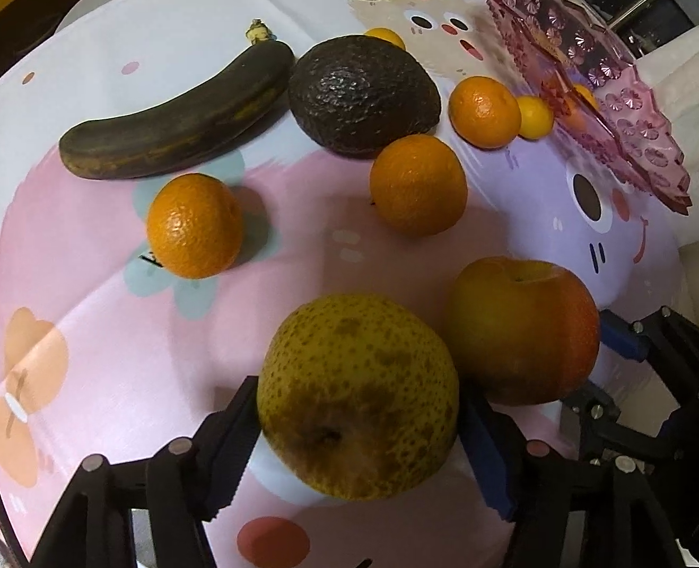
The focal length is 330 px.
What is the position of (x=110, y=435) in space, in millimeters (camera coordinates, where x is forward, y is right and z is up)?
(105, -108, -66)

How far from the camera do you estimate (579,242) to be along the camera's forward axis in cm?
19.2

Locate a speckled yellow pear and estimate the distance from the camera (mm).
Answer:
[357, 401], 79 mm

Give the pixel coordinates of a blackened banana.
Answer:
[182,114]

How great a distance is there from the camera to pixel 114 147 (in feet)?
0.345

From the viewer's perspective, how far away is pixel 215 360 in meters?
0.125

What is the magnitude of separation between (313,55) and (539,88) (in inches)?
6.33

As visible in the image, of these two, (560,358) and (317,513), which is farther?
(317,513)

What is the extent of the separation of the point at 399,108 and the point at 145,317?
14.0 centimetres

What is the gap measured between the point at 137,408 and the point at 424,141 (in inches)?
6.52

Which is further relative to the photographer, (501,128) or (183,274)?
(501,128)

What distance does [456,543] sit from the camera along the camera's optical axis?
0.436 feet

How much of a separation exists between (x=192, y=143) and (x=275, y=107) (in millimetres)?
54

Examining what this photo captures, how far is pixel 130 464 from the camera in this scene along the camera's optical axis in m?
0.066

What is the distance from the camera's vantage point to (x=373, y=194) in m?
0.134

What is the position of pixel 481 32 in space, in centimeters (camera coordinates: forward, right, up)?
(22.0, 12.1, 23.8)

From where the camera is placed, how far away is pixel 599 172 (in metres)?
0.221

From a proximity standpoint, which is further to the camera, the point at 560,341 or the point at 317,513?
the point at 317,513

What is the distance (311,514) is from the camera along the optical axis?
0.121 meters

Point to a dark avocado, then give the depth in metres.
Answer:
(362, 93), 0.113 metres
